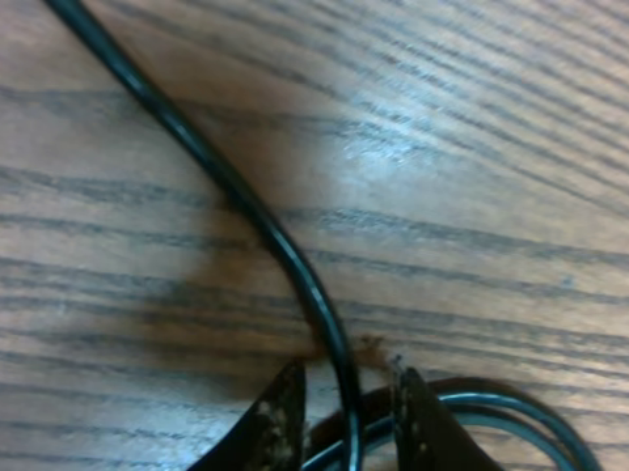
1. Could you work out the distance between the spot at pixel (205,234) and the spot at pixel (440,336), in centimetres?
Looks like 6.0 cm.
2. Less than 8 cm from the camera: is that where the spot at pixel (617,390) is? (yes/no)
No
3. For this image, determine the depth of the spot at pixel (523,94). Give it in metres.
Around 0.093 m.
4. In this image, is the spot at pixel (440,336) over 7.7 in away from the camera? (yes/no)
No
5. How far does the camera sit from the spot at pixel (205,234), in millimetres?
92 mm from the camera.
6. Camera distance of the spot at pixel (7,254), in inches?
Close to 3.5 in.
